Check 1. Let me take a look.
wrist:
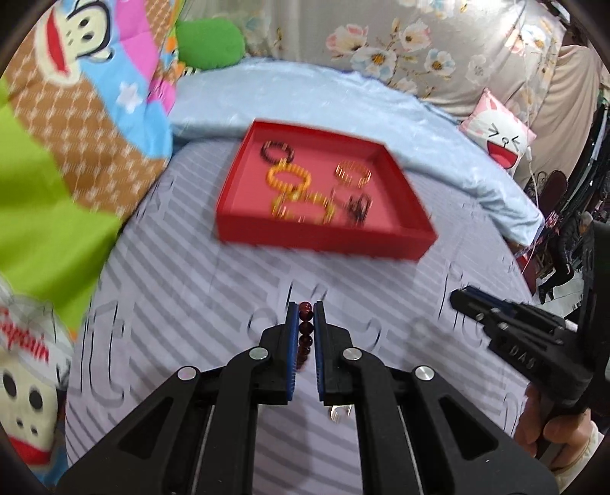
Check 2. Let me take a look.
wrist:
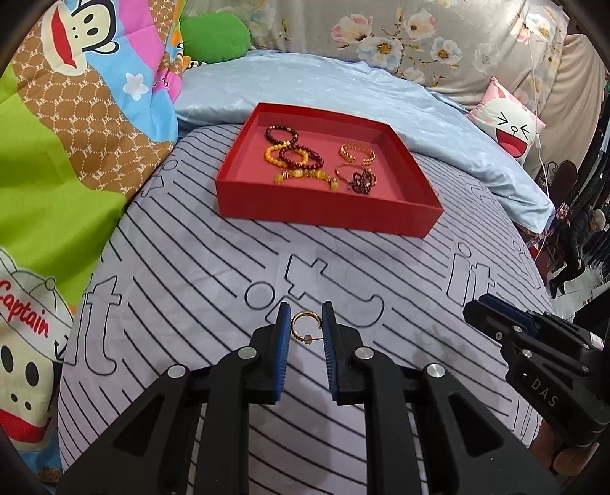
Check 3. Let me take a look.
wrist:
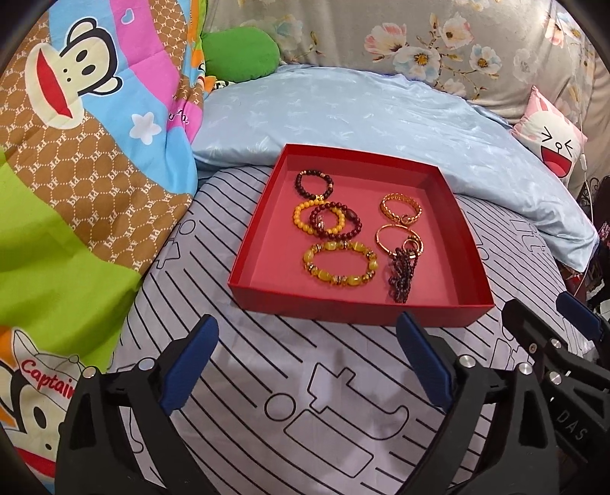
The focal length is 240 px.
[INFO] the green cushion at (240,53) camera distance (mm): 609
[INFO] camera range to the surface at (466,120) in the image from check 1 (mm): 847
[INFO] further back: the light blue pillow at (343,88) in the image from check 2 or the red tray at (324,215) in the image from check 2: light blue pillow
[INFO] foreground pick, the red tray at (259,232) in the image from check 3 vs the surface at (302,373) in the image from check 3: surface at (302,373) in the image from check 3
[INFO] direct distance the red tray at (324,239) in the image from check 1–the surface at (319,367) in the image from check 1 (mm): 168
